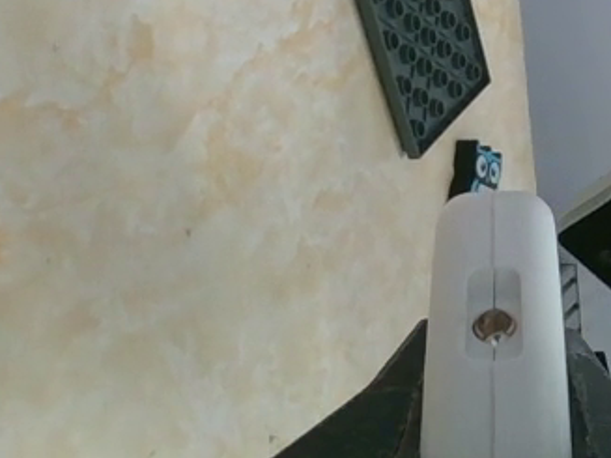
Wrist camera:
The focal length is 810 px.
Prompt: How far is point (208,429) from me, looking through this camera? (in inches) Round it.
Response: about 17 inches

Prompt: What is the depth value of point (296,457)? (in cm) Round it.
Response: about 9 centimetres

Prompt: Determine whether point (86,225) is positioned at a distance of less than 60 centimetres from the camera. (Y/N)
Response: Y

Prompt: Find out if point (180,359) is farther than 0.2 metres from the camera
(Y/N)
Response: Y

